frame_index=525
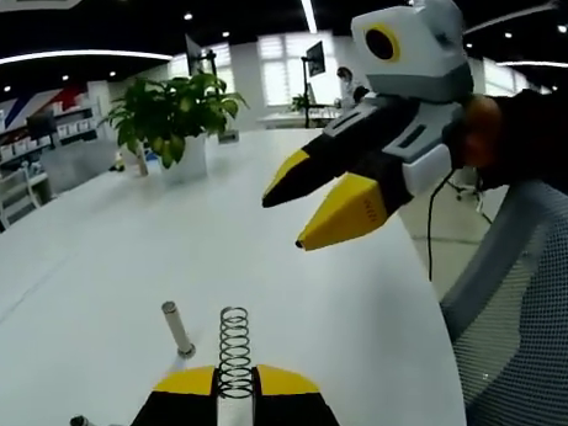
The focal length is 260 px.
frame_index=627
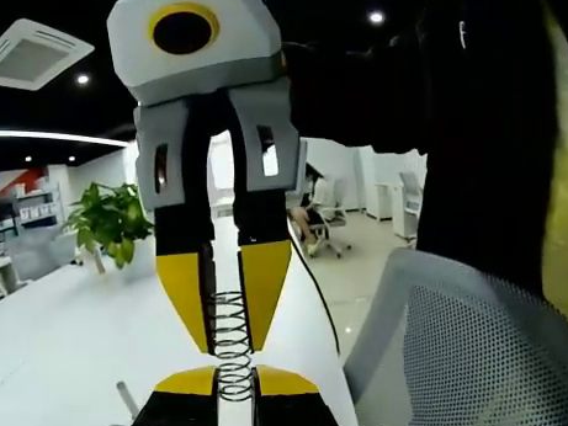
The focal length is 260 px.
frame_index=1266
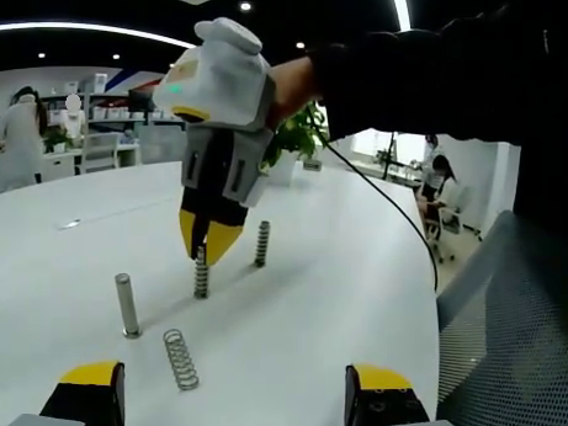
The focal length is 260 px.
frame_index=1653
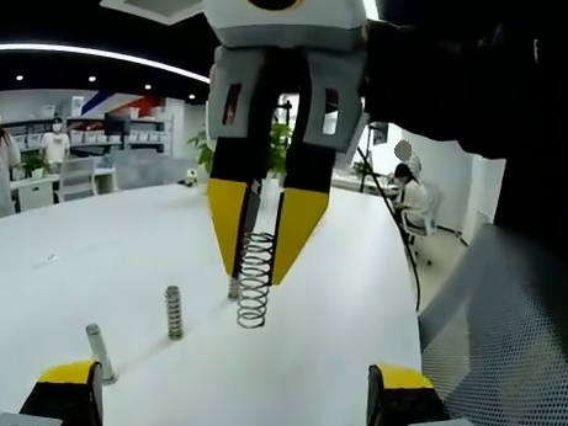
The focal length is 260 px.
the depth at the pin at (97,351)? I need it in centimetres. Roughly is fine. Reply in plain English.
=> 14 cm from the camera.
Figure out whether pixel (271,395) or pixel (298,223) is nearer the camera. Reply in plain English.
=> Pixel (298,223), it seems.
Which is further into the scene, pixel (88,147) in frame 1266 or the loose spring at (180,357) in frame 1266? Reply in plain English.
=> It would be pixel (88,147) in frame 1266.
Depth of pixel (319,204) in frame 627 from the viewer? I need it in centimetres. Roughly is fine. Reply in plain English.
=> Approximately 353 cm.
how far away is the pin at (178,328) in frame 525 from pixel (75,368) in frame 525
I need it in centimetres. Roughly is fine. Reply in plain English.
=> About 13 cm apart.
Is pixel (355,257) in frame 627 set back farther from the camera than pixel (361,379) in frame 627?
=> Yes.
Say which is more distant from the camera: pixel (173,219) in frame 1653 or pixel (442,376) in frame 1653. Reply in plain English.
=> I'd go with pixel (173,219) in frame 1653.
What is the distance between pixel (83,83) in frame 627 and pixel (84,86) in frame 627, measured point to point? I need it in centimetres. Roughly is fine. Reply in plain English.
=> Roughly 11 cm in a straight line.
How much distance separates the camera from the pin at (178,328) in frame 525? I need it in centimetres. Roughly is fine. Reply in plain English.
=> 18 cm from the camera.
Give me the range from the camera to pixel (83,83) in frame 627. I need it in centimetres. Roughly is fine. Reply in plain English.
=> 265 cm from the camera.
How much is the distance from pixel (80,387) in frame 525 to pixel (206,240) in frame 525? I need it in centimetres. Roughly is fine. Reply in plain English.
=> Looks like 28 cm.
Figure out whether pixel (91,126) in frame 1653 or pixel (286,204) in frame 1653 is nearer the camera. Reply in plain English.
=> Pixel (286,204) in frame 1653, I think.
